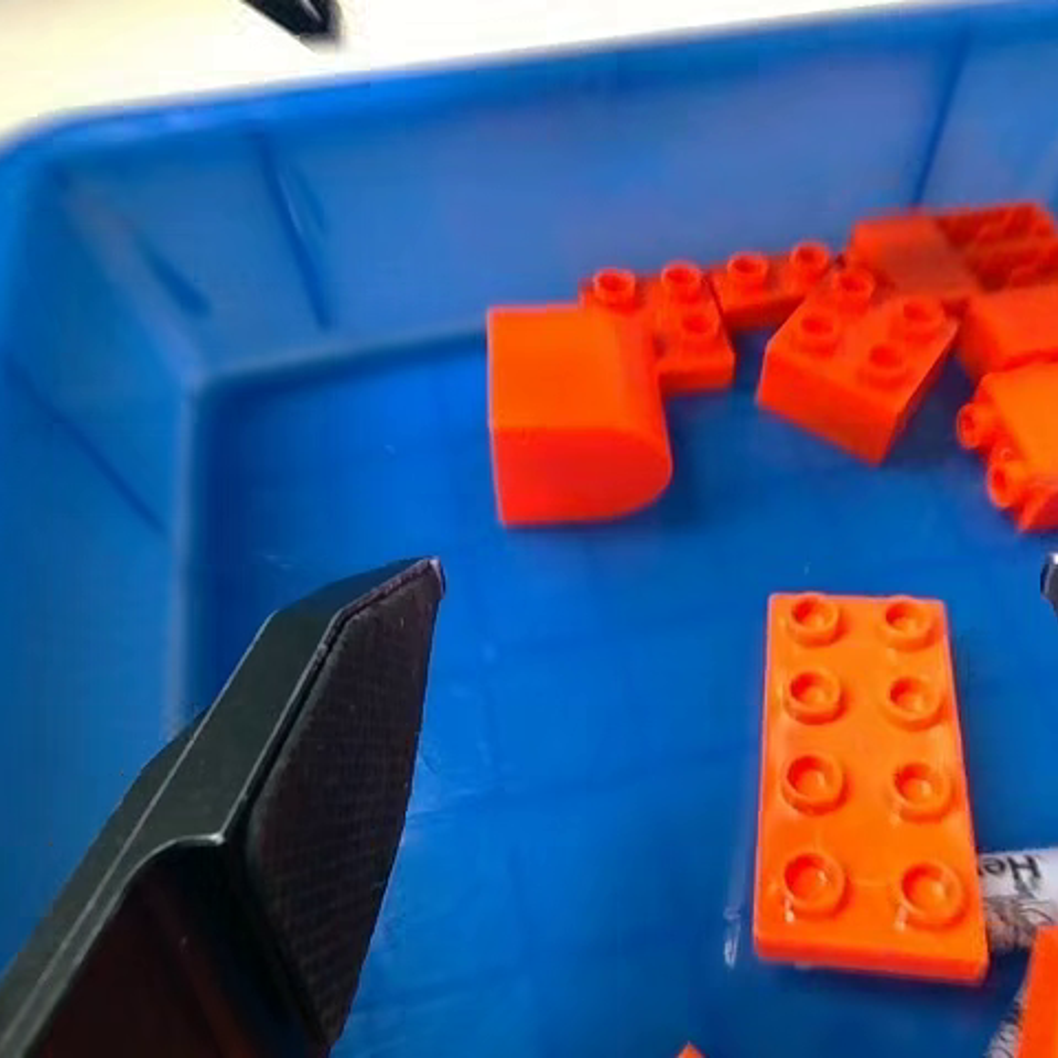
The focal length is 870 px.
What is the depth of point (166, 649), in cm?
16.0
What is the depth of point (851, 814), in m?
0.134
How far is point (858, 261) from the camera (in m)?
0.205
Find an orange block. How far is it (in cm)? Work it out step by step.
Pixel: (865, 871)
Edge pixels: (868, 970), (887, 598)
Size in the image = √((887 − 868)² + (970 − 598)²) = 372 px
Real size ≈ 6.0 cm
Depth = focal length × real size / size in the image = 870 × 6.0 / 372 = 14.0 cm
